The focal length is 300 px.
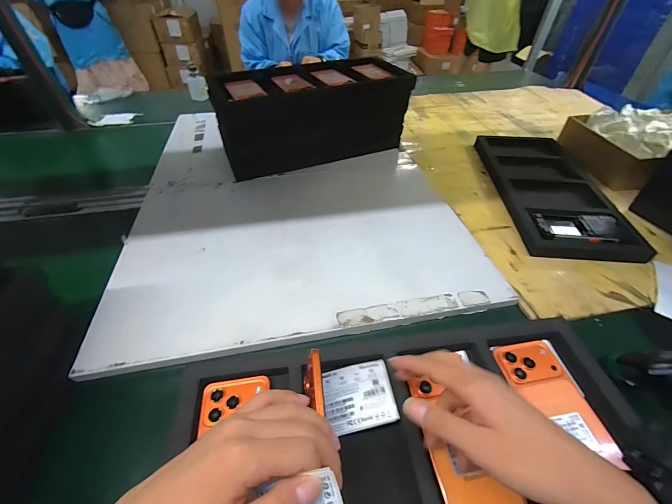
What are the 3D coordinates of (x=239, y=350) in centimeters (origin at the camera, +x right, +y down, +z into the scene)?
(-14.1, 14.4, 43.9)

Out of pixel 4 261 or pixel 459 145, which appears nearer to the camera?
pixel 4 261

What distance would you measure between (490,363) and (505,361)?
0.098 feet

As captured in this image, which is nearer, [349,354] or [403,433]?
[403,433]

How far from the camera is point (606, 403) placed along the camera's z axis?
33.4 centimetres

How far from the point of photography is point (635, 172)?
69.6 centimetres

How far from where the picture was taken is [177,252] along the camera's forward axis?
1.897ft

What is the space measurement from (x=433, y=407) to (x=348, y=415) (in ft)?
0.350

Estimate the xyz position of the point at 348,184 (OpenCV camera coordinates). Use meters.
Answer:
(0.030, -0.168, 0.753)

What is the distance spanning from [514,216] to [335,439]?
61.9 centimetres

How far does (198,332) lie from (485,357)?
1.336ft

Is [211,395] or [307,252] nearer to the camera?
[211,395]

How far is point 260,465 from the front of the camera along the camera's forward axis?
0.625 ft

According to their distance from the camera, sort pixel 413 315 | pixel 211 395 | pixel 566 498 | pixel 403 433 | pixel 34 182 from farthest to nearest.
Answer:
pixel 34 182
pixel 413 315
pixel 211 395
pixel 403 433
pixel 566 498

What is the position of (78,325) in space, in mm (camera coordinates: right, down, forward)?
(-388, 110, 454)

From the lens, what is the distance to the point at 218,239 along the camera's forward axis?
0.617 m

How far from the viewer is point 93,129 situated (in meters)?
1.022

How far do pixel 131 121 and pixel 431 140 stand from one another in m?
1.037

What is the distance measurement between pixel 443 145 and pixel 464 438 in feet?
2.854

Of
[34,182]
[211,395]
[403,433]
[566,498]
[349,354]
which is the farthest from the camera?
[34,182]

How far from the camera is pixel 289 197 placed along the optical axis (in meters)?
0.746

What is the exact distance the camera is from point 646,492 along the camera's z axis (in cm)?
21.0

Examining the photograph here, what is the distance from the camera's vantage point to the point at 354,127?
827 mm
